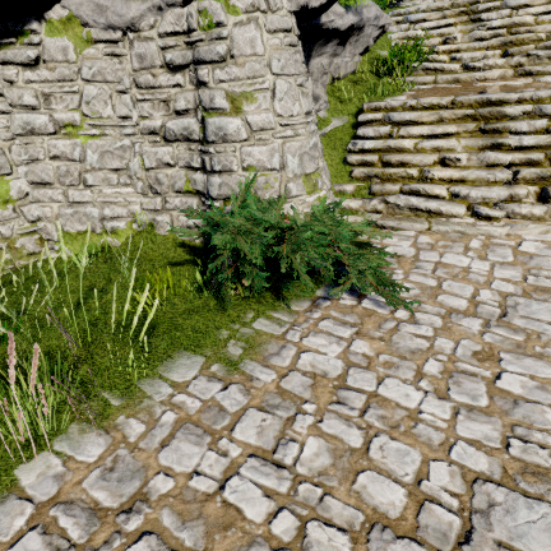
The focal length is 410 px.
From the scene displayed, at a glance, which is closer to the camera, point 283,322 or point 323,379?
point 323,379

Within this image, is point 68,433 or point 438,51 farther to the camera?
point 438,51

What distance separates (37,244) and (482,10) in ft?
36.5

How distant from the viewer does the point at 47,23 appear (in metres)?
5.66

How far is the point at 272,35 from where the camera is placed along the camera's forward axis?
17.6 feet

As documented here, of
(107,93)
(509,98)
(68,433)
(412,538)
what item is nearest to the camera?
(412,538)

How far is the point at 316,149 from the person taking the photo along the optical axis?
19.3 feet

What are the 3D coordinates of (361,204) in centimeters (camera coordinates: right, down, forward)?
(140, -119, 703)

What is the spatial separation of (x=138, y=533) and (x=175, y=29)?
5904 millimetres

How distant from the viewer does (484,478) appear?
9.59ft

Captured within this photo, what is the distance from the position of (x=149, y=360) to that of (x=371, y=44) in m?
9.39

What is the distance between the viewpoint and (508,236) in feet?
19.9

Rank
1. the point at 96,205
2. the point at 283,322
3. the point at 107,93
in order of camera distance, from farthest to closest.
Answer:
1. the point at 96,205
2. the point at 107,93
3. the point at 283,322

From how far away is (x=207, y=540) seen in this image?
2418 millimetres

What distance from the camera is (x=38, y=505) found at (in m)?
2.54

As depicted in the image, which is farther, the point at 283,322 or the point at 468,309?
the point at 468,309

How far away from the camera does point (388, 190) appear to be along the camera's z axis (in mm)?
7010

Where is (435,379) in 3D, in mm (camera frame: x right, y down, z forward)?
(1395, 921, 3780)

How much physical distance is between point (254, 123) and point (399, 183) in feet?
9.81

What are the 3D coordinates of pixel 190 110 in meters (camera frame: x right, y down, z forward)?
(-1.25, -2.39, 5.81)

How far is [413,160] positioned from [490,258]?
2357 mm

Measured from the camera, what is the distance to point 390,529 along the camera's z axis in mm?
2563

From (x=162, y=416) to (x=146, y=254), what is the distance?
138 inches
